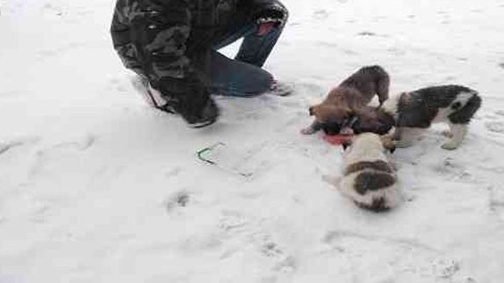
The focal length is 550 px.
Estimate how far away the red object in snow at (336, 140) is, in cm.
313.7
